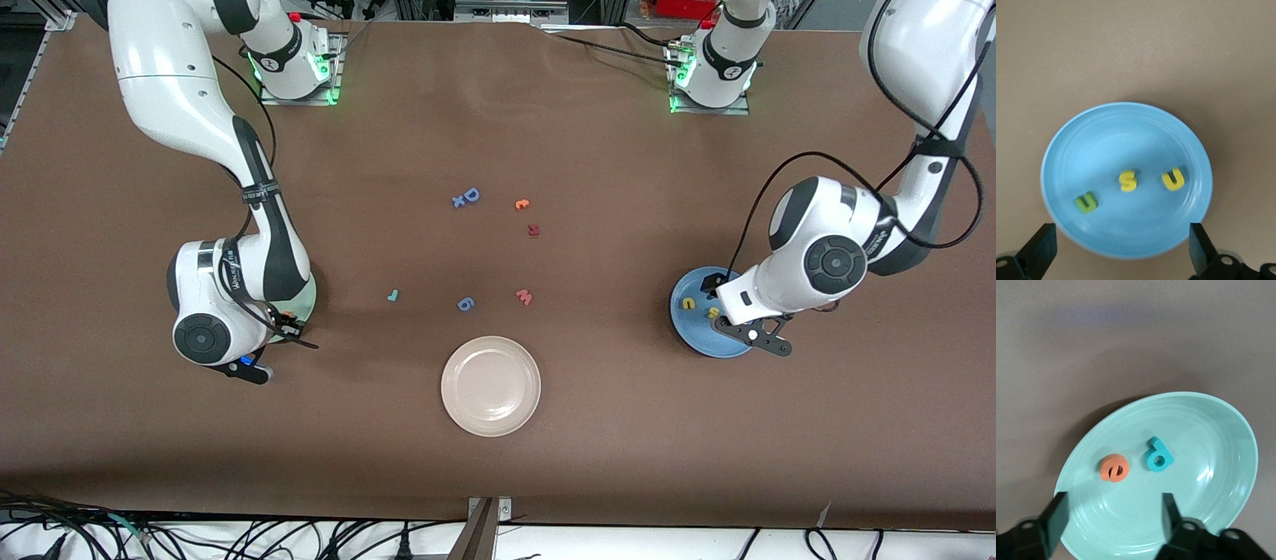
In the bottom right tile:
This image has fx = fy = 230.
- gripper-frame in-plane gripper move to the green plate at (1212,449): 9.3 centimetres to the right, then 2.3 centimetres up
- fingertips to the green plate at (1212,449) along approach axis: 6.6 centimetres
